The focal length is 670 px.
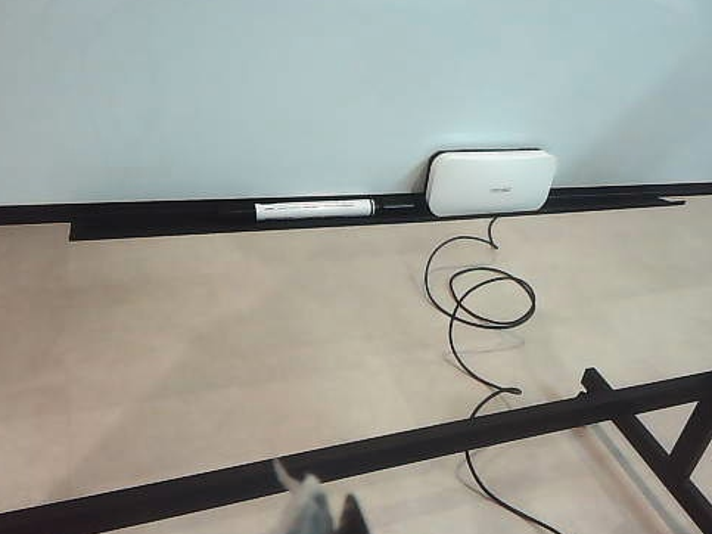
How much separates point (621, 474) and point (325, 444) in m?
0.571

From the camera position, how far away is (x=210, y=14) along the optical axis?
1.613 feet

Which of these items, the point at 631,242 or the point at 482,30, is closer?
the point at 482,30

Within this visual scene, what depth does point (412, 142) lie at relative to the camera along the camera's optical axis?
0.603m

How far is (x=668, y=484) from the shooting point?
1.155m

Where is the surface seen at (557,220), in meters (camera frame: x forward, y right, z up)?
(2.132, 0.655, 0.151)

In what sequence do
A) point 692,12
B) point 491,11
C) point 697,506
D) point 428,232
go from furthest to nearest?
point 428,232
point 697,506
point 692,12
point 491,11

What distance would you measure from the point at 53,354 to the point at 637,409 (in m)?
1.109

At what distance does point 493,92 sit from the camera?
598 mm

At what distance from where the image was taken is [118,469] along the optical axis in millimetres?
1186

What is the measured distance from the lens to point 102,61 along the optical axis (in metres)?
0.490

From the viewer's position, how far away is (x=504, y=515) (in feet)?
3.849

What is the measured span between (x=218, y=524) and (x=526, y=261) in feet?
3.738

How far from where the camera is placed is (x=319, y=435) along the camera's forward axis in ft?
4.216

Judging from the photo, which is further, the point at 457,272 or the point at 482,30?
the point at 457,272

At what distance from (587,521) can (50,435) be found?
961mm

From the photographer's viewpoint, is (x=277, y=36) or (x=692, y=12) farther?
(x=692, y=12)

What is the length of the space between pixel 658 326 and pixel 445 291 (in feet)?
1.822

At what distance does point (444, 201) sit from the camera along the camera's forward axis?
2.031 feet

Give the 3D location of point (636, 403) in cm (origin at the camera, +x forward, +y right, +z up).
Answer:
(95.7, 40.6, -19.8)

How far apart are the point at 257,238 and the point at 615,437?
1.030 metres

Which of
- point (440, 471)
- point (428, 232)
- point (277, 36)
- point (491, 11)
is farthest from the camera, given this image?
point (428, 232)

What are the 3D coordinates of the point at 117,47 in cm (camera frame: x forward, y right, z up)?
(48.7, -17.0, 15.6)
